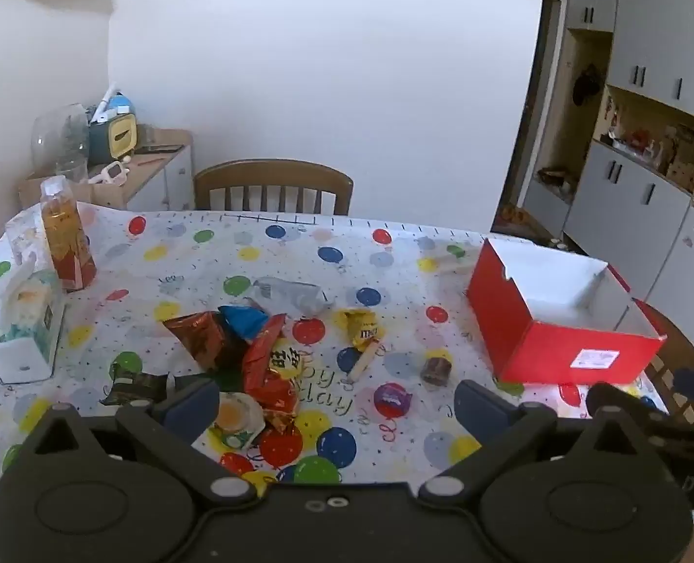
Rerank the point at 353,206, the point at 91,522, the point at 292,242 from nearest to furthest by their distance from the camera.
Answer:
the point at 91,522 → the point at 292,242 → the point at 353,206

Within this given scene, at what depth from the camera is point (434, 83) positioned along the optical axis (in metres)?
1.174

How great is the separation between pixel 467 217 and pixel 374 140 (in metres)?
0.540

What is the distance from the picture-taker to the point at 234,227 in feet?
2.249

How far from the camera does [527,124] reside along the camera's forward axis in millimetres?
2725

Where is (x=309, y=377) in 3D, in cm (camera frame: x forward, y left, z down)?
(41.0, 4.4, 11.1)

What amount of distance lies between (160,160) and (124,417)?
108.2 centimetres

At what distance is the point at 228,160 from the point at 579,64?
9.822 feet

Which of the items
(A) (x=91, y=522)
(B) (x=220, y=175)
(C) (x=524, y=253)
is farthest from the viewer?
(B) (x=220, y=175)

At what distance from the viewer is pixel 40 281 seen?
365mm

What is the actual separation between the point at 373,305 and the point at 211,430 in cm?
29.6

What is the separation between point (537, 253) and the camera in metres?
0.552

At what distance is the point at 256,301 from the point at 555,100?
3.175m

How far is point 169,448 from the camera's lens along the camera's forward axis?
0.219 feet

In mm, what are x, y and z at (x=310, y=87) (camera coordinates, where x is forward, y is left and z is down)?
(1149, 126, -687)

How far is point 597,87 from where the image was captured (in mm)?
2196

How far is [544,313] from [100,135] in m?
1.199

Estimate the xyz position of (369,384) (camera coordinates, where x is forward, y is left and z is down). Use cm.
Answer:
(41.1, -2.6, 12.0)

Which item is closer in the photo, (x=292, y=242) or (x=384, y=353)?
(x=384, y=353)

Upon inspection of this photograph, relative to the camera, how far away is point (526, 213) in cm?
297.3

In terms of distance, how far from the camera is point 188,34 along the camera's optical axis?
0.962m

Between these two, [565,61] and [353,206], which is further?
[565,61]
